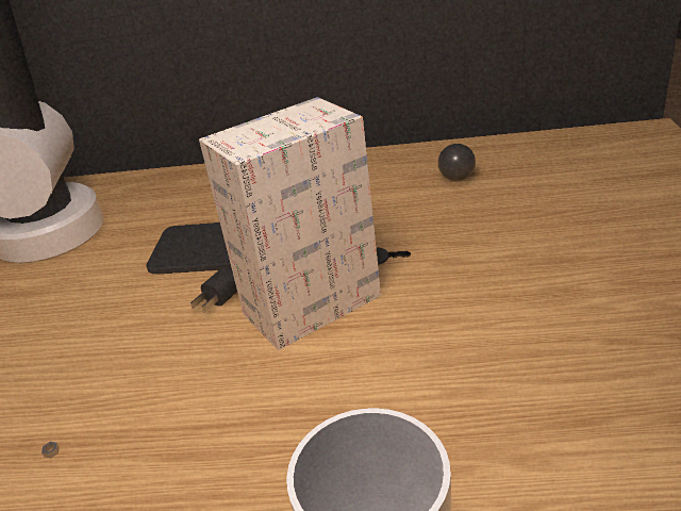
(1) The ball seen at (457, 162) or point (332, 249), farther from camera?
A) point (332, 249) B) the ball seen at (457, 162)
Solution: B) the ball seen at (457, 162)
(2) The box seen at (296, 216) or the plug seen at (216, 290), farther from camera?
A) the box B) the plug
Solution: B) the plug
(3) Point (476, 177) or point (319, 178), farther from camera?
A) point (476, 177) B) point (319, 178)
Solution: A) point (476, 177)
